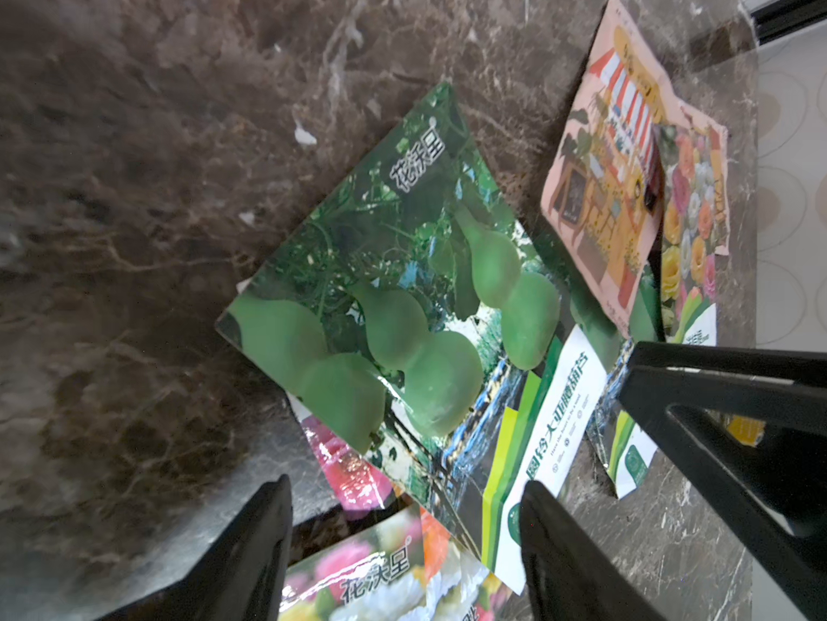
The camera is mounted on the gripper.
In the left-right direction, the green gourd-print packet is displaced from the claw by 0.002 m right.
To line up on the green gourd-print packet, the camera view shows the gripper should go up.
Projected onto the approach axis, the distance from the fingertips to the green gourd-print packet comes to 0.054 m.
